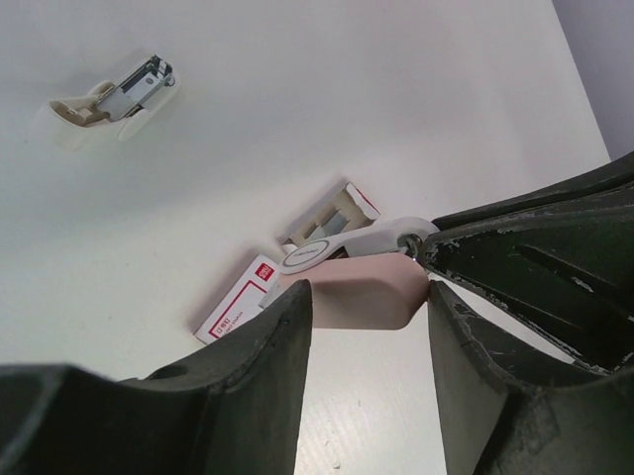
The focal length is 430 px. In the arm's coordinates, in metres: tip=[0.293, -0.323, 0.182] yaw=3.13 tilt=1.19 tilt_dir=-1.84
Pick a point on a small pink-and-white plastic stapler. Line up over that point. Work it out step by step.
Small pink-and-white plastic stapler: pixel (358, 292)
Where the gripper would land: (368, 290)
Gap right in the picture ≈ -0.007 m
Gap up in the picture ≈ -0.001 m
Picture right, in the arm's axes = (cos(yaw), sin(yaw)) = (cos(3.13), sin(3.13)) = (-1.000, 0.012)
Picture up, in the arm's axes = (-sin(yaw), cos(yaw)) = (-0.012, -1.000)
Move = gap right * picture right + gap up * picture up = -0.007 * (-1.000, 0.012) + (-0.001) * (-0.012, -1.000) = (0.007, 0.001) m
Goal = tip + move = (0.293, -0.323) + (0.007, 0.001) = (0.300, -0.322) m
Length of the move = sqrt(0.007^2 + 0.001^2) = 0.007 m
Already lined up (within 0.02 m)? 0.007 < 0.02, so yes
